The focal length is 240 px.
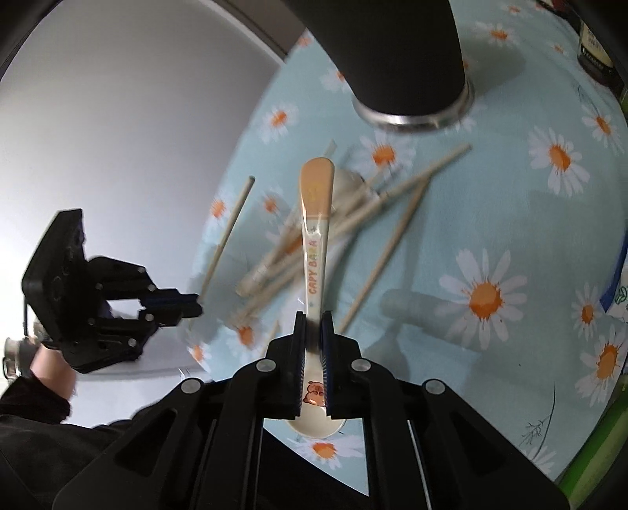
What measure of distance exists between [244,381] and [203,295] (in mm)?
214

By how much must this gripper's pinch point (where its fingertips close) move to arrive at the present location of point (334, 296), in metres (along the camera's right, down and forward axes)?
(0.016, -0.010, 0.046)

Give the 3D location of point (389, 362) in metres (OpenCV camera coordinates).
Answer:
(0.052, 0.069, 0.146)

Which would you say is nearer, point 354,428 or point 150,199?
point 354,428

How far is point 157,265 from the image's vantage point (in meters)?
1.247

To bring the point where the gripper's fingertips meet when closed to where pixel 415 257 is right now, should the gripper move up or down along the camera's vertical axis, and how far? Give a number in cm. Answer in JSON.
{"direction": "up", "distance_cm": 3.9}

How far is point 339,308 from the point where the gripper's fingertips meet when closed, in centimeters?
4.7

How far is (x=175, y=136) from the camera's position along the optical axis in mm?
1052

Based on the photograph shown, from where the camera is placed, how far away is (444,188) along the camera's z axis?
14.3cm

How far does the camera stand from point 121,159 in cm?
85.9

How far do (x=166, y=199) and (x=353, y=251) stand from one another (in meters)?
1.355

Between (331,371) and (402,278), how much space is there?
0.317 feet

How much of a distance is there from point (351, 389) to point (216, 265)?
0.224 meters

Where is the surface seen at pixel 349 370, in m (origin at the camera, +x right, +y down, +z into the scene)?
(0.013, 0.037, 0.074)

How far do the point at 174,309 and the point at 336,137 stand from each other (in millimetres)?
211

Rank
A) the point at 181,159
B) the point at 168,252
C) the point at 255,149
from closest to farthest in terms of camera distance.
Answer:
the point at 255,149 → the point at 181,159 → the point at 168,252

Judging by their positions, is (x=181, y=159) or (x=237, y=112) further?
(x=237, y=112)

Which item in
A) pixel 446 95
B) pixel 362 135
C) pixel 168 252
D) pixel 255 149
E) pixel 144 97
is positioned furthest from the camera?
pixel 168 252

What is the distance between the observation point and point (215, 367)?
235 mm

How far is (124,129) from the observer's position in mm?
799

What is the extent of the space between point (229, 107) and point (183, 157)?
0.438 m

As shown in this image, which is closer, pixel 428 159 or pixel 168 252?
pixel 428 159

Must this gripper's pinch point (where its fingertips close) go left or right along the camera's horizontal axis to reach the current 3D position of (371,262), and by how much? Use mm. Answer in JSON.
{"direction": "right", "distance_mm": 41}

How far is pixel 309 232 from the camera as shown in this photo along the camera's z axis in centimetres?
11.7

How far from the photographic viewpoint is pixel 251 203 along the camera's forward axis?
9.44 inches

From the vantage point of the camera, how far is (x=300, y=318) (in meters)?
0.112

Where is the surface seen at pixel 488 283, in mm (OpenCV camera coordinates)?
(111, 14, 120)
